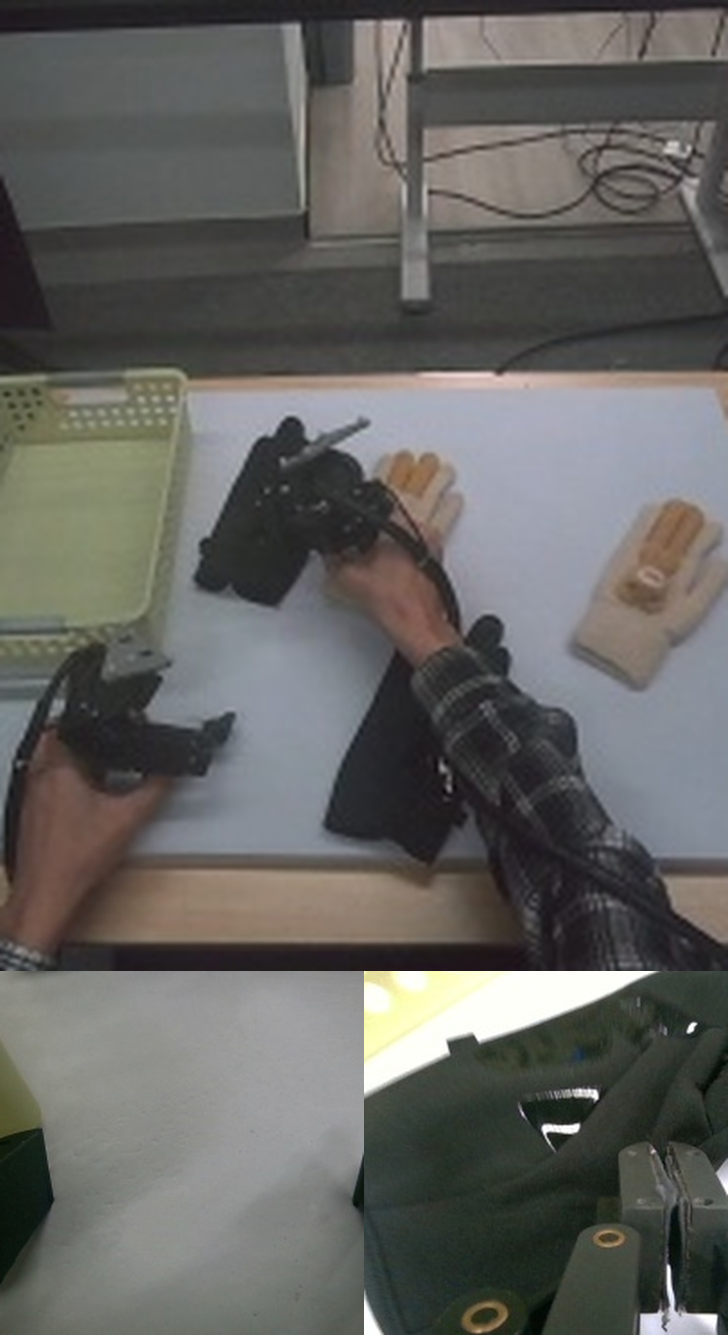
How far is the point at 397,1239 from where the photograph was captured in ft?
0.360

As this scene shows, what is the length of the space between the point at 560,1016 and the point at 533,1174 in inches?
2.64

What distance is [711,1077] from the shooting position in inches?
4.79

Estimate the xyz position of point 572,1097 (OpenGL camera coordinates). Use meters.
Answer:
(0.009, 0.018, -0.127)

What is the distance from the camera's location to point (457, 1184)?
116mm

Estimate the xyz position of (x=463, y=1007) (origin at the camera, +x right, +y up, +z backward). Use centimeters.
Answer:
(-3.2, 5.8, -16.6)

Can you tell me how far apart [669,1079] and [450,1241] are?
81 mm

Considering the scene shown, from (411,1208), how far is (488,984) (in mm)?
102

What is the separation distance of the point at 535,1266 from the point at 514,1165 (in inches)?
1.20

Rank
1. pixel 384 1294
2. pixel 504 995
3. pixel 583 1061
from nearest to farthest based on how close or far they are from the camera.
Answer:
pixel 384 1294
pixel 583 1061
pixel 504 995

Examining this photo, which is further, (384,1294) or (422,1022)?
(422,1022)

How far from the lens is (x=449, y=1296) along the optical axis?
101mm

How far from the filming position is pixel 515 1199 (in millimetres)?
111

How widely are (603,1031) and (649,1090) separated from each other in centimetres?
3.2

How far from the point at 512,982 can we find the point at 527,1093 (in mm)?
65

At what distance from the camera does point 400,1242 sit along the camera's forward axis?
0.109 m

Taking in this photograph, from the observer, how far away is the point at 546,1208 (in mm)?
108

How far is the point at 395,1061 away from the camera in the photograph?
16.0 centimetres

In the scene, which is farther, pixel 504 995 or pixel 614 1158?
pixel 504 995

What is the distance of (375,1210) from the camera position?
0.375ft

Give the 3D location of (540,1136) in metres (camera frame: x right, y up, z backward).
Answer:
(-0.001, 0.005, -0.123)

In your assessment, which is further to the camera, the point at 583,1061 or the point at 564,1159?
the point at 583,1061

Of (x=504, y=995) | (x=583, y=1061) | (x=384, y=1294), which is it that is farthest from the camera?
(x=504, y=995)
